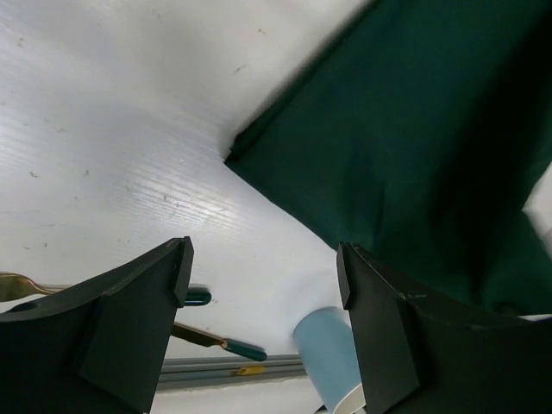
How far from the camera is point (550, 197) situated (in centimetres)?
59.9

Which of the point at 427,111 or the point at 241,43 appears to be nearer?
the point at 241,43

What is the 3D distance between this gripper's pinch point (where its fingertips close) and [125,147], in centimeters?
11.3

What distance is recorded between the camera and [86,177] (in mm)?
201

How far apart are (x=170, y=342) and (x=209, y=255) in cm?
10.9

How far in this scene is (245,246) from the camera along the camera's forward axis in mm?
300

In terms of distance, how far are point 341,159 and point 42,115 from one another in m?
0.200

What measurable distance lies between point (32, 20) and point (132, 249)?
0.148 m

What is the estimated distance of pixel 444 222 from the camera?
1.191ft

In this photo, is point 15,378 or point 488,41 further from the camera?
point 488,41

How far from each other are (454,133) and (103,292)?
0.318 m

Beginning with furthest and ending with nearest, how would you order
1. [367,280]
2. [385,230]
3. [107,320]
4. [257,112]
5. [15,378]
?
[385,230] > [257,112] > [367,280] > [107,320] > [15,378]

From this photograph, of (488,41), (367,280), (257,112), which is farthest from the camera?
(488,41)

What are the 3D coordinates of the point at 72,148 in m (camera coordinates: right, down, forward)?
(-0.114, -0.034, 0.188)

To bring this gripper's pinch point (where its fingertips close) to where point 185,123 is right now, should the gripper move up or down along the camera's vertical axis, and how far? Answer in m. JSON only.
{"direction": "up", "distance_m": 0.071}

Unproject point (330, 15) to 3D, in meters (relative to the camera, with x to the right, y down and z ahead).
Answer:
(0.035, -0.125, 0.216)

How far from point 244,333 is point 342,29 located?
1.023 ft

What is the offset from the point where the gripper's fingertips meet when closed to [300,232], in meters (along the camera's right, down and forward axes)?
(0.030, 0.005, 0.176)

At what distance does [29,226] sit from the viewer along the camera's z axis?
0.658 ft

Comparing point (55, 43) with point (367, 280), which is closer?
point (367, 280)

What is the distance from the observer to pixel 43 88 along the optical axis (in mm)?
166

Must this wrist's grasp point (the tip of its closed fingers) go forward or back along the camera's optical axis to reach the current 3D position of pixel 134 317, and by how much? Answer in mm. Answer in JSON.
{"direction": "back", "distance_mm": 50}

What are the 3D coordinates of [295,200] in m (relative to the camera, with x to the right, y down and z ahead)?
(0.016, -0.008, 0.283)

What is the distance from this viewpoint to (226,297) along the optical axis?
32.8 cm

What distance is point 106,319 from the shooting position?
8.4cm

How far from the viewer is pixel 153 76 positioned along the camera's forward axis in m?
0.187

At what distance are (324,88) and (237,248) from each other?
0.150 meters
